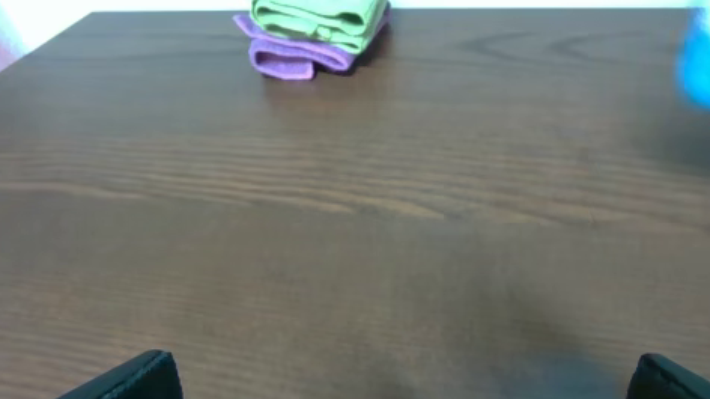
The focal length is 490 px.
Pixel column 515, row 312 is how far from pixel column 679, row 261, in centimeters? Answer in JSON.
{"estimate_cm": 10.5}
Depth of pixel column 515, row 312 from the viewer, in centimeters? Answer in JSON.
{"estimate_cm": 26.1}
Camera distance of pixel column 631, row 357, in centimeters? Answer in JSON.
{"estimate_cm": 23.1}
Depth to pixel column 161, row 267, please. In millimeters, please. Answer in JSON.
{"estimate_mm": 324}
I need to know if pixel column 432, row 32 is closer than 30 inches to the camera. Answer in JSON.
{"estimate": true}
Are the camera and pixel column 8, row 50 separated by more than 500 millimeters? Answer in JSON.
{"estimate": true}
